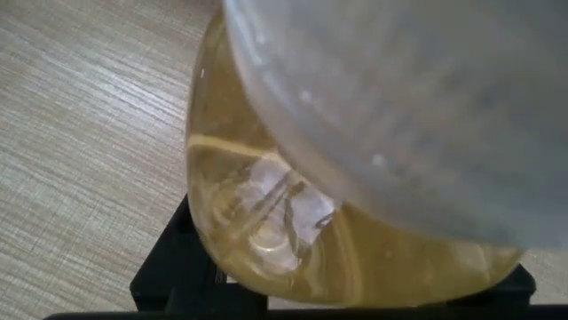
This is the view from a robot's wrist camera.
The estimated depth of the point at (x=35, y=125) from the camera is 7.7 in.
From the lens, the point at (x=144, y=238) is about 7.1 in away.
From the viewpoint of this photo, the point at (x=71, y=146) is 7.7 in away.
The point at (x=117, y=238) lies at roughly 7.1 in from the camera.
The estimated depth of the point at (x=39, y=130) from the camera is 7.7 in.
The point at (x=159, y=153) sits 7.8 in from the camera.
